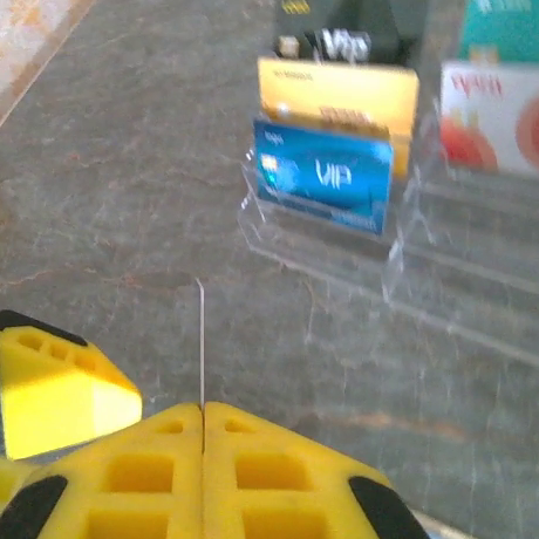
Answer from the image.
The fingertips will meet the black card near column 355, row 28 after a gripper-frame move of 0.075m right, 0.074m up and 0.188m forward.
Depth-wise, along the approach, the red-and-white card near column 513, row 123 lies in front of the fingers by 0.131m.
The forward distance from the fingertips along the approach axis to the gold card near column 335, row 95 is 0.181m.
The camera sees the teal card near column 517, row 18 at a depth of 0.176m.
